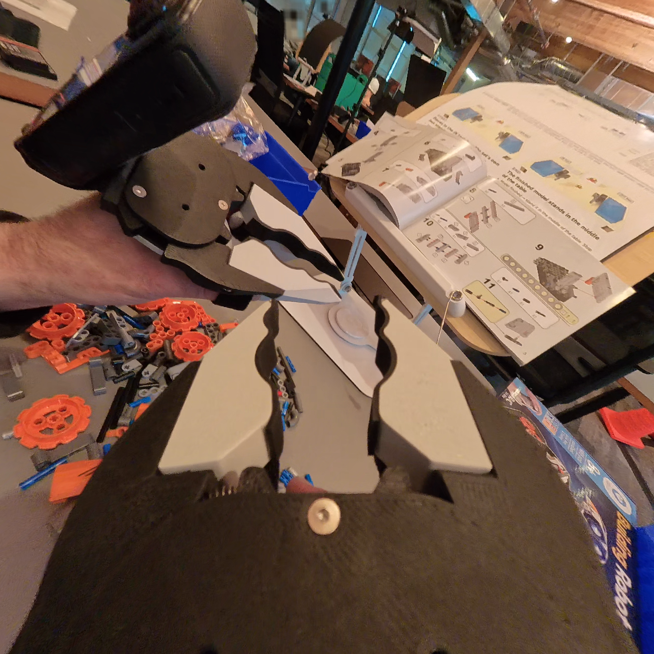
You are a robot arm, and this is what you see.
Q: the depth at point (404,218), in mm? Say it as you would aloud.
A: Three hundred six millimetres.
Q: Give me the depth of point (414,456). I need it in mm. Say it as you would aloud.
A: Sixty-five millimetres.
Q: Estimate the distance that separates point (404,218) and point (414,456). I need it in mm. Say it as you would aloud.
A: Two hundred ninety-two millimetres.
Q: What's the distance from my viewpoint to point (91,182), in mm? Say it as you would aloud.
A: One hundred thirty-four millimetres.
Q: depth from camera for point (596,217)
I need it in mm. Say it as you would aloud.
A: Two hundred seventy-nine millimetres.
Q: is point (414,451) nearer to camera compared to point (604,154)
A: Yes.
